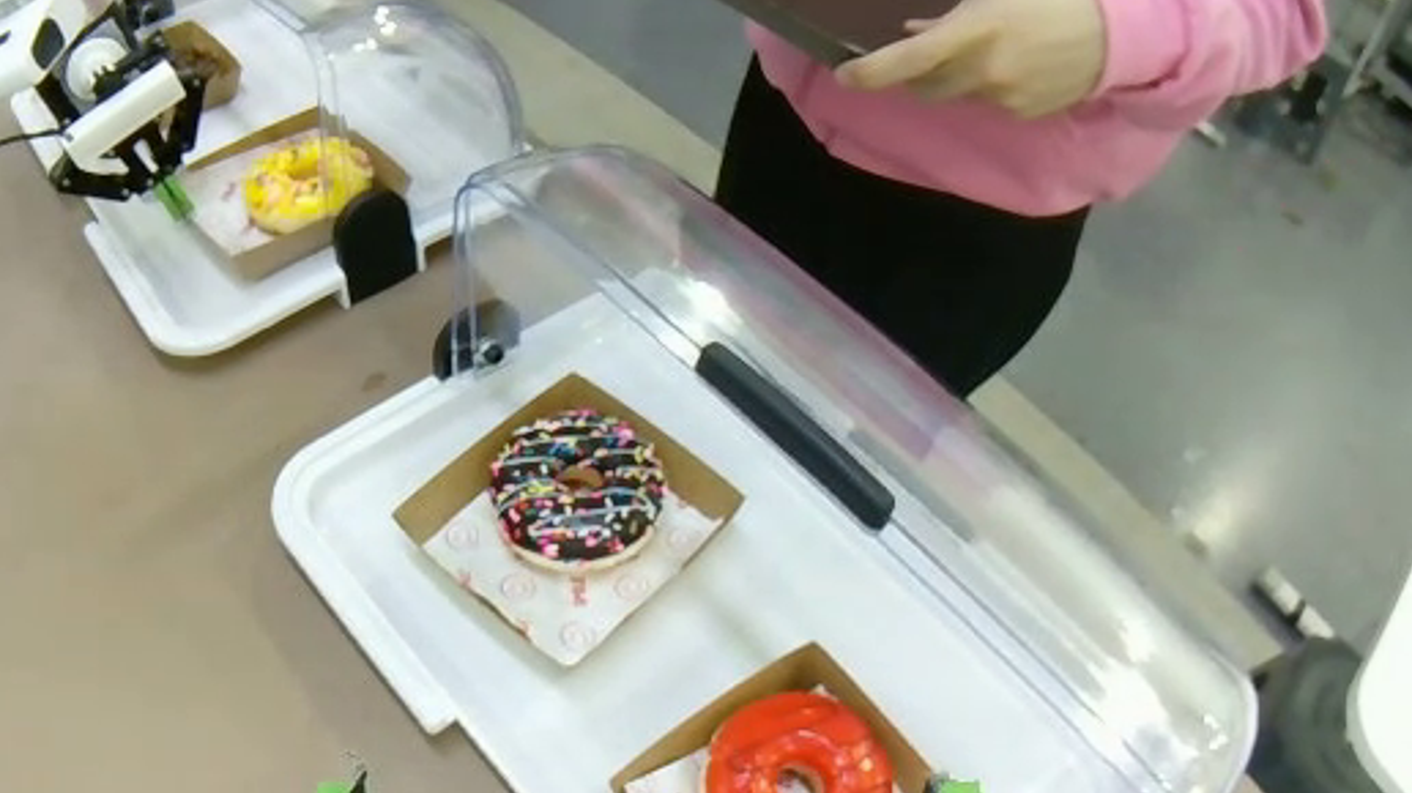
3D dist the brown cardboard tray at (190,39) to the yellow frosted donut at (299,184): 298 millimetres
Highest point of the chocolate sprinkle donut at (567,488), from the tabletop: 49 millimetres
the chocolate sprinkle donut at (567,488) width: 89 millimetres
